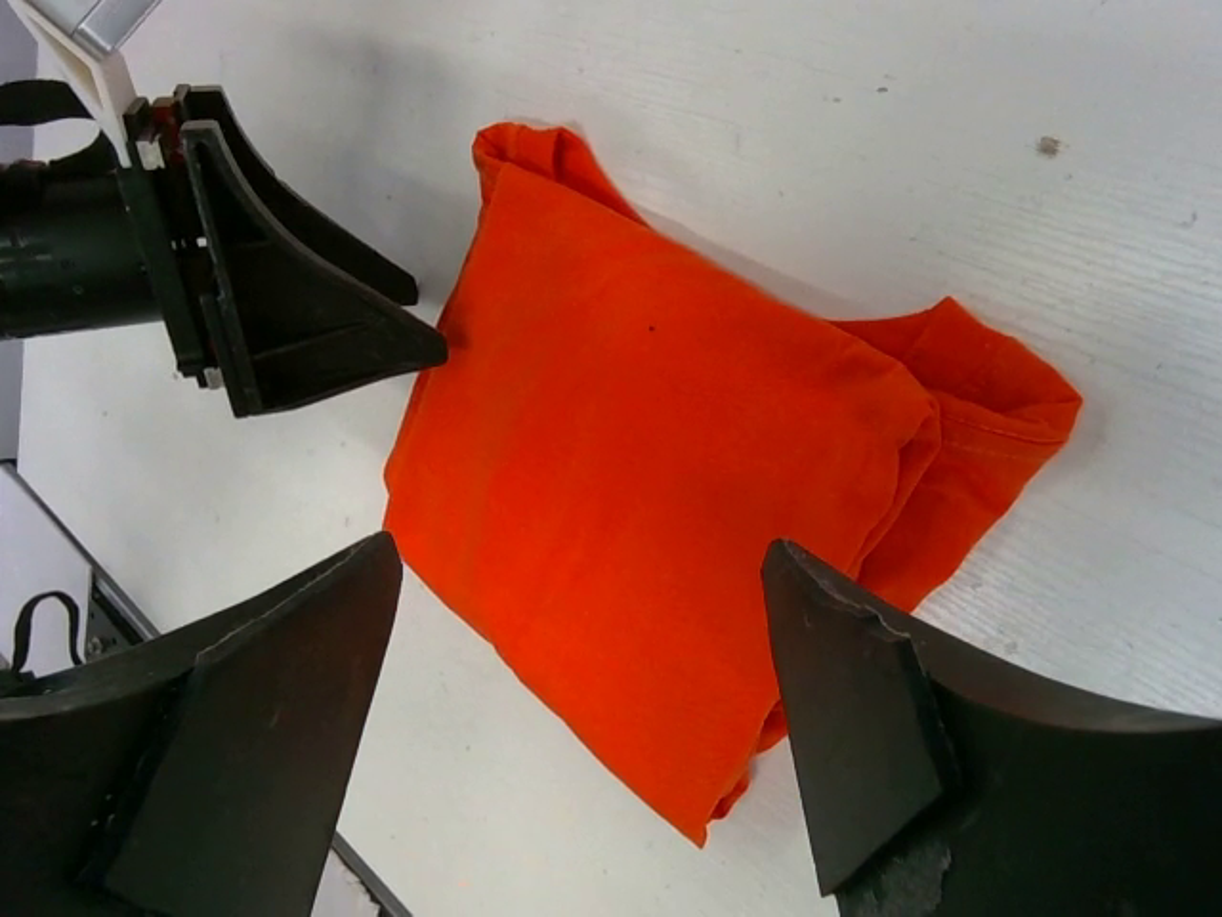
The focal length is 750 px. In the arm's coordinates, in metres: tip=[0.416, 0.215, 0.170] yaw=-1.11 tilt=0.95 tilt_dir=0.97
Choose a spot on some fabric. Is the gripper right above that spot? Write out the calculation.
Fabric: at (634, 419)
Spot straight below the gripper: (798, 491)
Offset right in the image ~ -0.065 m
Offset up in the image ~ 0.022 m
Image right, in the arm's axes = (cos(yaw), sin(yaw)) = (cos(-1.11), sin(-1.11)) = (0.445, -0.896)
Image up, in the arm's axes = (-sin(yaw), cos(yaw)) = (0.896, 0.445)
Move = offset right * image right + offset up * image up = -0.065 * (0.445, -0.896) + 0.022 * (0.896, 0.445) = (-0.009, 0.068) m
Goal = tip + move = (0.416, 0.215) + (-0.009, 0.068) = (0.407, 0.283) m
Length of the move = sqrt((-0.009)**2 + 0.068**2) = 0.069 m
Lined up (within 0.02 m)? 0.069 >= 0.02, so no
